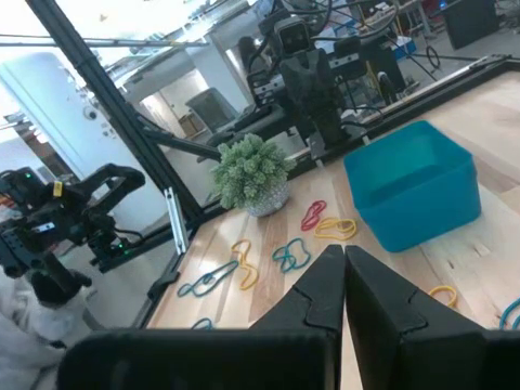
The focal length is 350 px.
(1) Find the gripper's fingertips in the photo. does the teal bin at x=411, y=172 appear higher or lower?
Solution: Higher.
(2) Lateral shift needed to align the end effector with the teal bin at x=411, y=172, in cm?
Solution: 12.6 cm right.
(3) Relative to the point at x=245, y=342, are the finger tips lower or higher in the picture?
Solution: Higher.
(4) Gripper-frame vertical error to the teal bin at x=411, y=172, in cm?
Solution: 8.2 cm down.
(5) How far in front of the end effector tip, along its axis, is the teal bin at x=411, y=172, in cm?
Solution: 36.9 cm.
